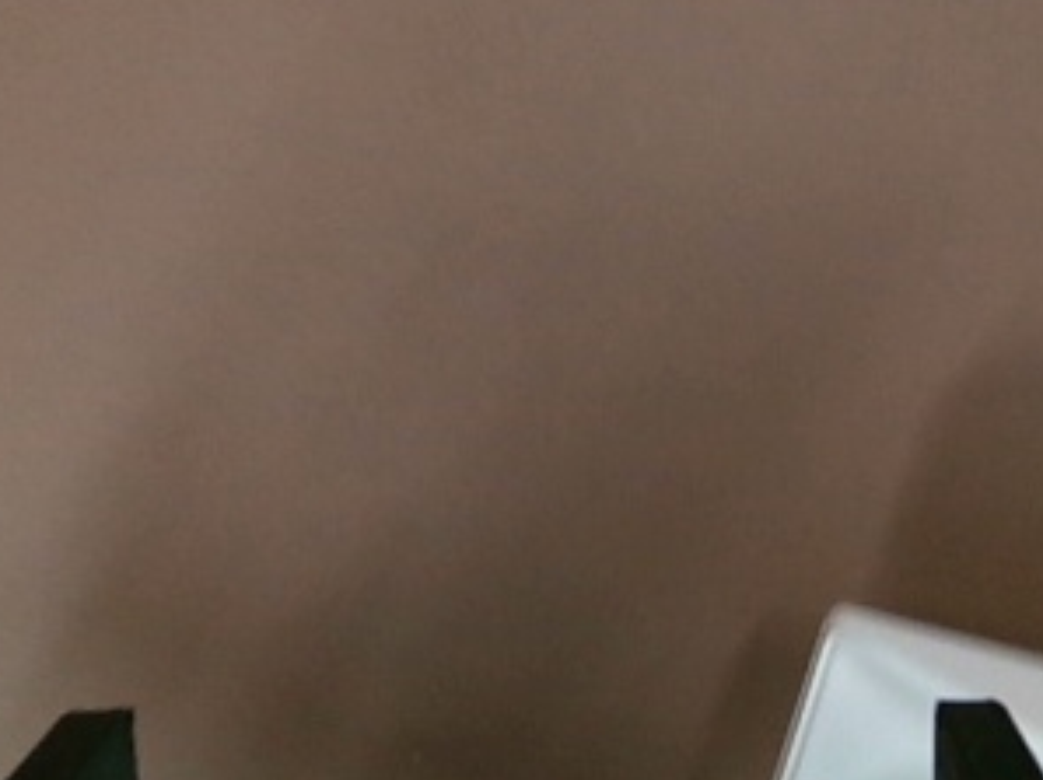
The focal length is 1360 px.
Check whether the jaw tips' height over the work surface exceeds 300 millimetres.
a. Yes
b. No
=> b. No
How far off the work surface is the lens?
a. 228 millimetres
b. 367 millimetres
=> b. 367 millimetres
